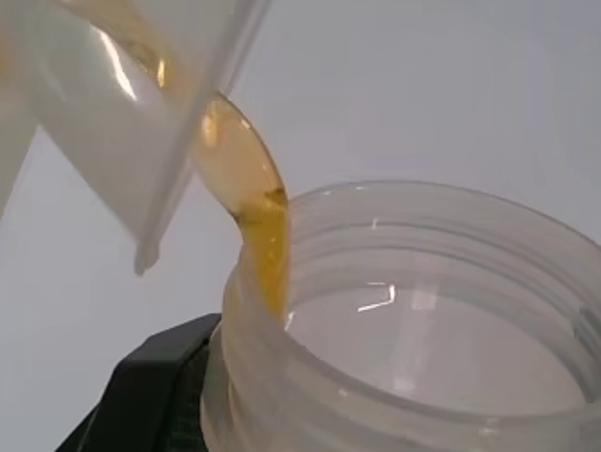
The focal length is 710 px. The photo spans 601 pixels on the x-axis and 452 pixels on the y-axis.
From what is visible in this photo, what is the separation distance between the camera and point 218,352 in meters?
0.079

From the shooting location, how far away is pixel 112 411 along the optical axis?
0.071 meters

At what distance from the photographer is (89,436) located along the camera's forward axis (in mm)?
69

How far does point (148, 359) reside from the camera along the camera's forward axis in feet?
0.258
